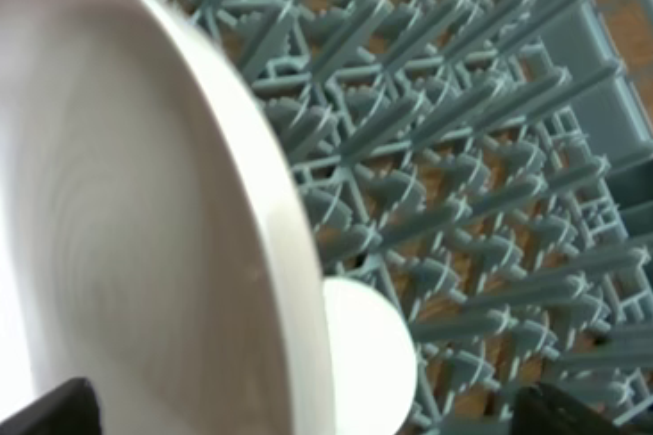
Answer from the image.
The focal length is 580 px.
- Along the approach direction, how far must the gripper still advance to reach the dish rack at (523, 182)?
[1] 32 cm [2] 20 cm [3] 12 cm [4] 51 cm
- 2
- Would the gripper have to move left or right to meet the dish rack?
[1] left [2] right
- 2
